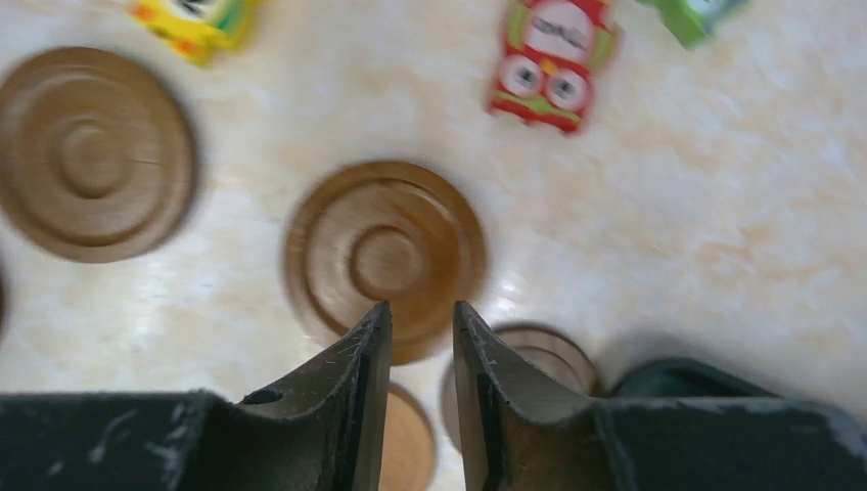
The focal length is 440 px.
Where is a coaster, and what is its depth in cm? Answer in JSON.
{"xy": [97, 164], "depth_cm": 22.8}
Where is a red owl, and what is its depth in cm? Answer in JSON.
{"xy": [561, 41], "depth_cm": 20.9}
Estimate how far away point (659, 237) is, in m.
0.239
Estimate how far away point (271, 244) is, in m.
0.241
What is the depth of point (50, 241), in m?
0.234
